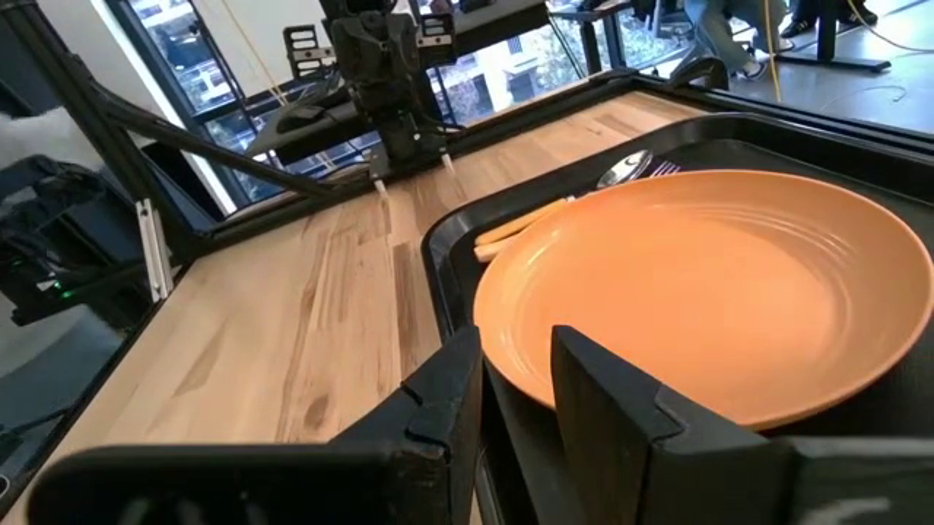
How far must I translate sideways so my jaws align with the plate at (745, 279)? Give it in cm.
16.4 to the right
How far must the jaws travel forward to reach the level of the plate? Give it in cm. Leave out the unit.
18.9
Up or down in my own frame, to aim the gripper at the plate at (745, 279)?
down
